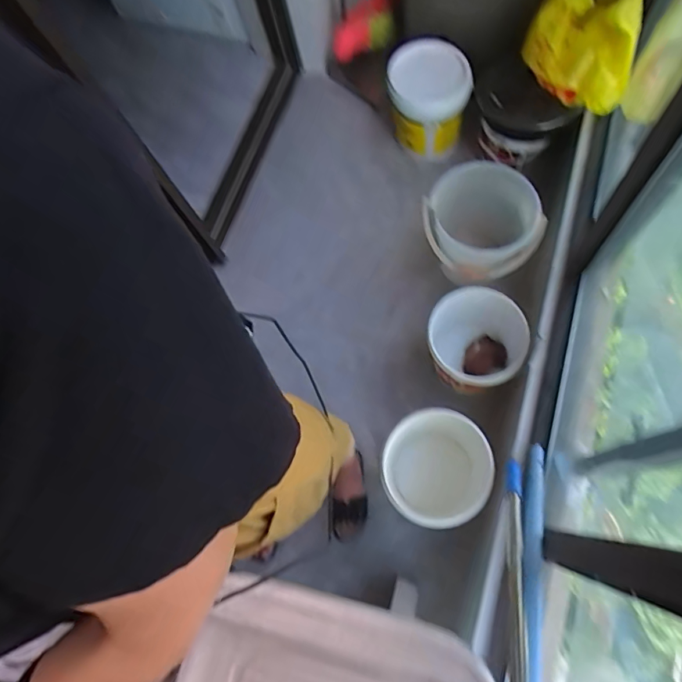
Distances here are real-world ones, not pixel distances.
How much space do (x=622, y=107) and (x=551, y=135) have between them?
0.197 meters

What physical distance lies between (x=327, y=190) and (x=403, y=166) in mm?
293

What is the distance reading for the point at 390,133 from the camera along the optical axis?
163.3cm

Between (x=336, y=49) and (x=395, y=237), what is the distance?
2.372 feet

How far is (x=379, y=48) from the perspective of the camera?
1733mm

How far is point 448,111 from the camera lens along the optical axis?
4.541 feet

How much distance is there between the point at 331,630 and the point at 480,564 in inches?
23.33

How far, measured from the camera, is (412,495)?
137.0 cm

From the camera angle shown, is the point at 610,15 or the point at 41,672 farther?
the point at 610,15

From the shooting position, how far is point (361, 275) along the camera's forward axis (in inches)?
63.47

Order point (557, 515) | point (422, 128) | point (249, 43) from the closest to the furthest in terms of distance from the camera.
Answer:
point (557, 515) < point (422, 128) < point (249, 43)

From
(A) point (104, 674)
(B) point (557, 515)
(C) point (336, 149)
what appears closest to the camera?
(A) point (104, 674)

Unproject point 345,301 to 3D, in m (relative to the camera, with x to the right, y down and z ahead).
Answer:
(0.029, -0.135, 1.610)

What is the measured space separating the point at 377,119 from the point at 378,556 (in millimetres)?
1470

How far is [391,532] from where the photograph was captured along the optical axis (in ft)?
4.262

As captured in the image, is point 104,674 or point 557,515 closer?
point 104,674

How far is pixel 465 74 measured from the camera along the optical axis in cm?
137.3

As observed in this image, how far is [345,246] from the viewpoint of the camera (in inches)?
65.21

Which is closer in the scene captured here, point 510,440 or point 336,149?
point 510,440

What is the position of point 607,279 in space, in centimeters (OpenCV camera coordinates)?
(72.8, -16.8, 116.0)

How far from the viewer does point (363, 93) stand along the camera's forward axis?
5.659 feet

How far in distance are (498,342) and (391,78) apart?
891mm

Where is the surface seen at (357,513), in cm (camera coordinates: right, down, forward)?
(5.1, 46.7, 121.1)
